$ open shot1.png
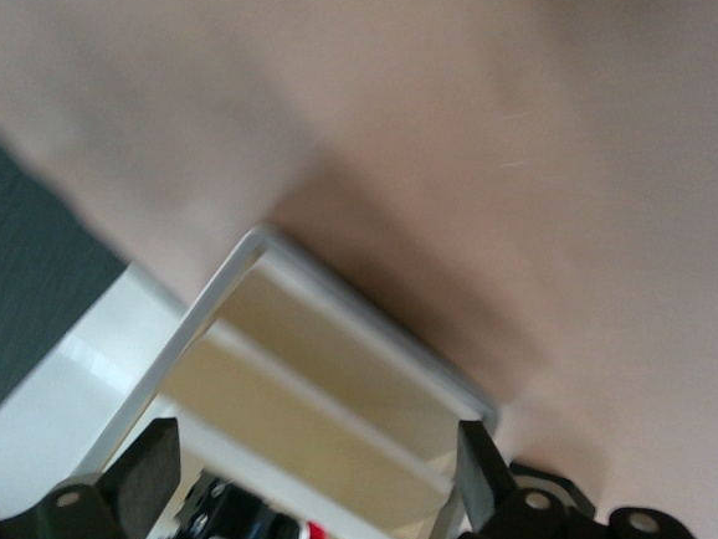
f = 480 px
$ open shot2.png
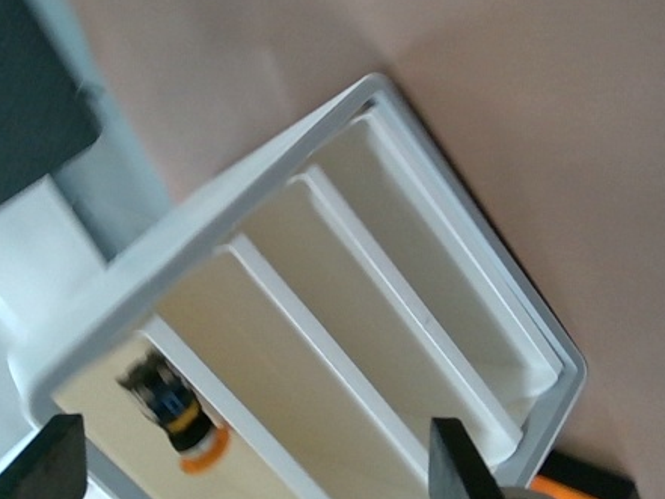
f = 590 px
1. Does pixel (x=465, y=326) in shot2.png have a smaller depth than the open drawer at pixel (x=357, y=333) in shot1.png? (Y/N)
N
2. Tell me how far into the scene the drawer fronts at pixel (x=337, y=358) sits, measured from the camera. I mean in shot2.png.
35.0 centimeters
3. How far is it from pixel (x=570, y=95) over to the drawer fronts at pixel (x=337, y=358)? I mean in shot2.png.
19.7 centimeters
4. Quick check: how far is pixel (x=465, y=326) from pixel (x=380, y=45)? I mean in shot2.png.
22.9 centimeters
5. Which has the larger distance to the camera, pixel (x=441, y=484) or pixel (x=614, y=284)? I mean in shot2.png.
Pixel (x=614, y=284)
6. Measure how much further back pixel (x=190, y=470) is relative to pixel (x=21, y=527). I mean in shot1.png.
23.1 centimeters
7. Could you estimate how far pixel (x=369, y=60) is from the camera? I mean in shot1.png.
20.9 centimeters
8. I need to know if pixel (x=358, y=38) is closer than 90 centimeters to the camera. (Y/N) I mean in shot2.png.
Y
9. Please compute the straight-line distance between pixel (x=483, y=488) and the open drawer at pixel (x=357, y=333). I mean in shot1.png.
29.4 centimeters
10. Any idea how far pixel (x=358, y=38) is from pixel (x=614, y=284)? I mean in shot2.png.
23.4 centimeters
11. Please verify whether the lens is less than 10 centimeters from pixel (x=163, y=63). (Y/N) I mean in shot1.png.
N
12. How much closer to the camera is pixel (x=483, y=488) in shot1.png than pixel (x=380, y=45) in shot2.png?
26.1 centimeters
